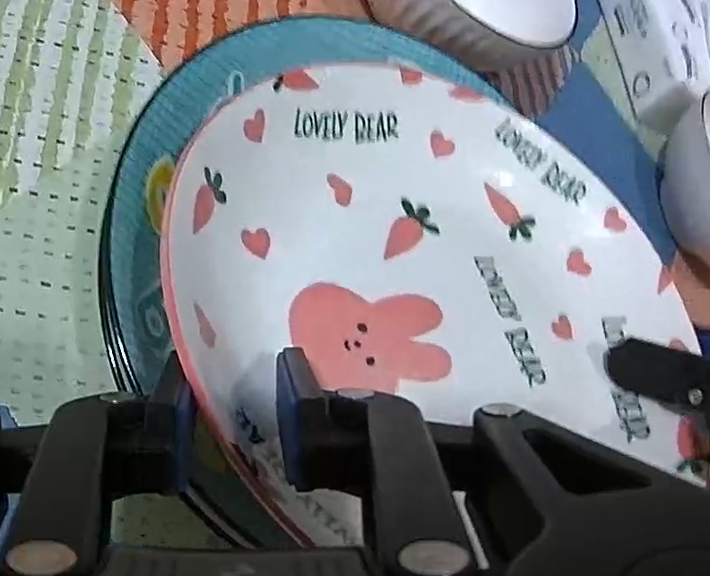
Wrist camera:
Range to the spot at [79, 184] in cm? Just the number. 20.6
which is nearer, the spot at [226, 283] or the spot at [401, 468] spot at [401, 468]
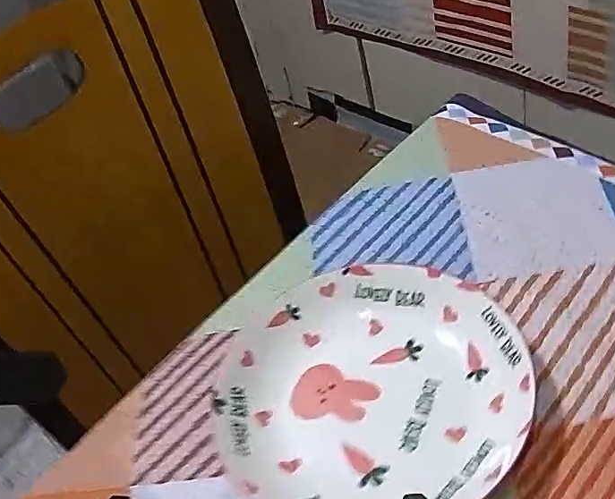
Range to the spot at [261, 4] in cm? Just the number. 183.7
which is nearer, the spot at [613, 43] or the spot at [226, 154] spot at [226, 154]
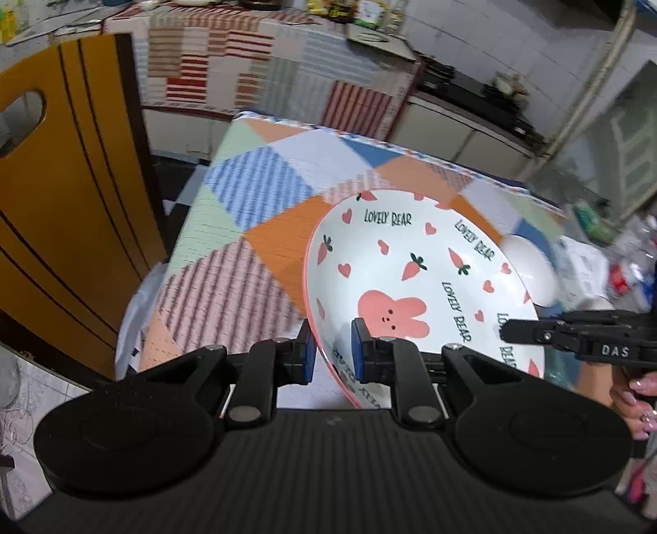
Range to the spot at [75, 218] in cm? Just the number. 30.9
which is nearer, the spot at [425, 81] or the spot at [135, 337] spot at [135, 337]
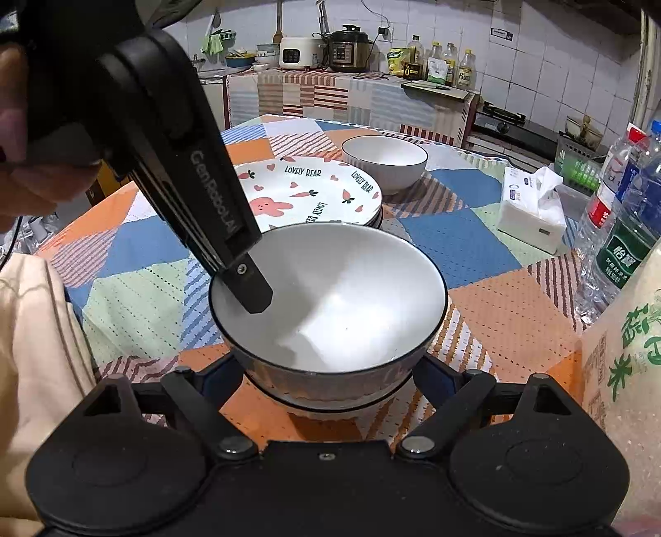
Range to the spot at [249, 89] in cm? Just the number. 143.5
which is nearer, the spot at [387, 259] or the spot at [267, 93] spot at [387, 259]
